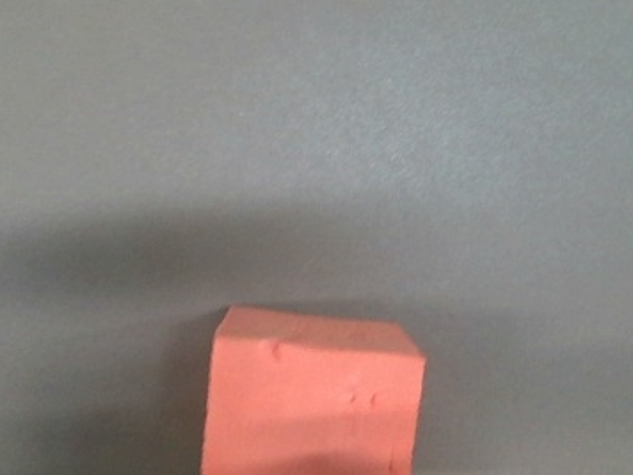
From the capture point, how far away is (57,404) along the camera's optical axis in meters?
0.253

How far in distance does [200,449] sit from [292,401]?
7.6 centimetres

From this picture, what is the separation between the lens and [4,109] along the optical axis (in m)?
0.245

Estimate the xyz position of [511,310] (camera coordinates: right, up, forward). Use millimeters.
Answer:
(72, -27, 258)

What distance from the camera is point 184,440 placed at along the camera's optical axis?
257 millimetres

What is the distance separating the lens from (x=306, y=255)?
253 millimetres

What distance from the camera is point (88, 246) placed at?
24.9cm

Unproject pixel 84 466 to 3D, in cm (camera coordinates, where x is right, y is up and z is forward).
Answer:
(-9.0, -8.9, 25.5)

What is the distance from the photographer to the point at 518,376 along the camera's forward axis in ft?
0.852

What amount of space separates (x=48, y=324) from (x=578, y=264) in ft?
0.648

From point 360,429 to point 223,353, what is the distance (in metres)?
0.046

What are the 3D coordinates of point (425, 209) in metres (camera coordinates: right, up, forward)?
(0.039, 0.010, 0.254)

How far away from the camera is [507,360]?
0.850 feet

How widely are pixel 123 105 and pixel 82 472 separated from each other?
0.458 ft

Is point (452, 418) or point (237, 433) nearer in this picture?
point (237, 433)

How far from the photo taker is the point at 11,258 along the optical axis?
248mm

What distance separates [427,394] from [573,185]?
0.304ft

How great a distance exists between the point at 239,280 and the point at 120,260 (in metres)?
0.045

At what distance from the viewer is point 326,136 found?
0.822 feet

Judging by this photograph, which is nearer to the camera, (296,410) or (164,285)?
(296,410)

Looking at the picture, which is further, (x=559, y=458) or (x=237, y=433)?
(x=559, y=458)
